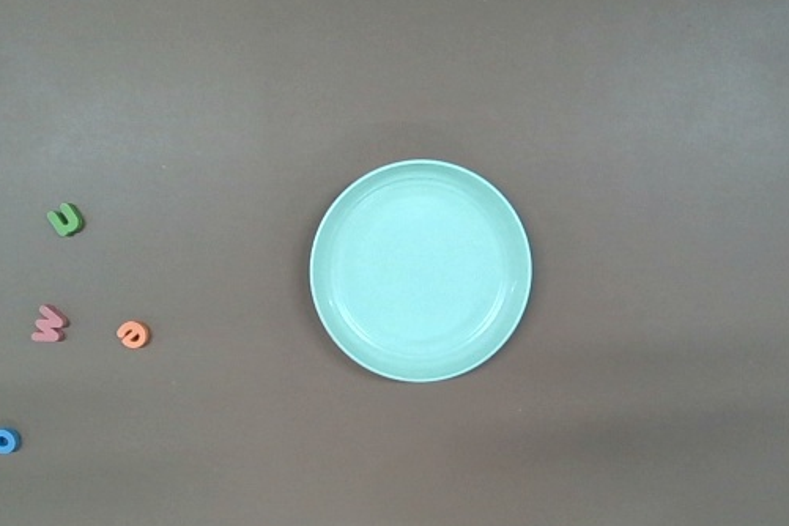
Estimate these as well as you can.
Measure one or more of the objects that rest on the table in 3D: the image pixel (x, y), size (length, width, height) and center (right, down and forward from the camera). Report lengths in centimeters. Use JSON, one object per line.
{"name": "turquoise plate", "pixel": [421, 271], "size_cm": [19.3, 19.3, 2.0], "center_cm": [2.4, 0.9, 56.1]}

